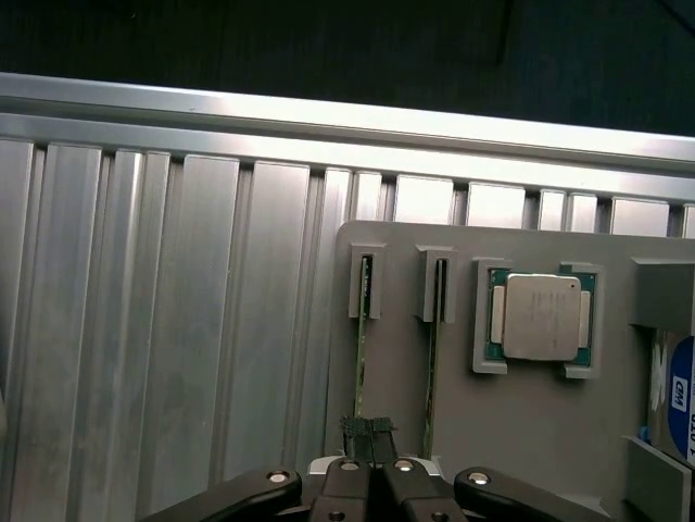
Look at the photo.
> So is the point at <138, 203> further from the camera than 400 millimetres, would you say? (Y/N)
N
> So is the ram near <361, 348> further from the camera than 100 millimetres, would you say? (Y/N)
Y
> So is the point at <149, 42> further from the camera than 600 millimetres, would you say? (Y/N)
Y
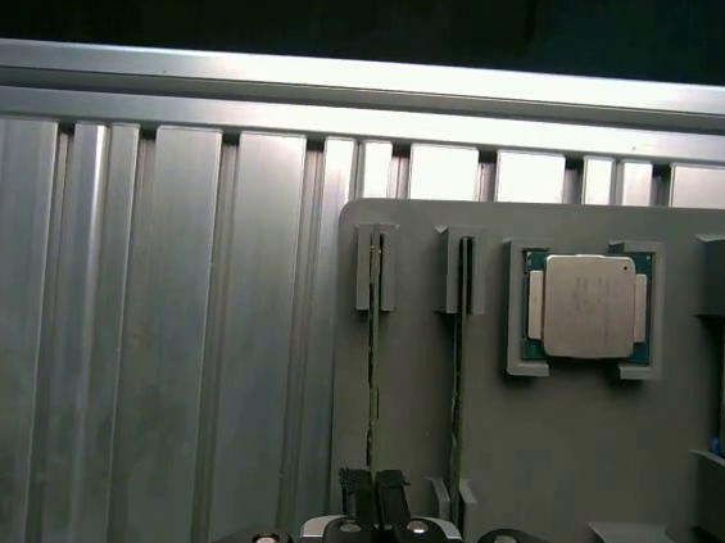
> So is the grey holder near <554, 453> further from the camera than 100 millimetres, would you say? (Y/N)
Y
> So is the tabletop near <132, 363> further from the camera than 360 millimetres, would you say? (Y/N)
N
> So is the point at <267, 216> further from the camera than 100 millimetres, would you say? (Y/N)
Y
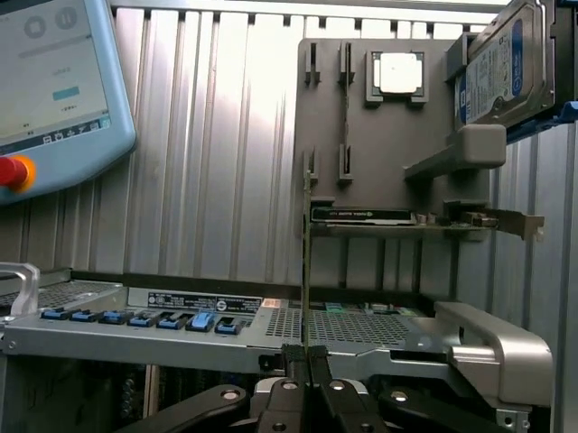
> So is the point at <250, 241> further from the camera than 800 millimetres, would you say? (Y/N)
N
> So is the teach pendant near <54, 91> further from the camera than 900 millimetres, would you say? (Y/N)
N
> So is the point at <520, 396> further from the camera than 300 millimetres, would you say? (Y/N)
N
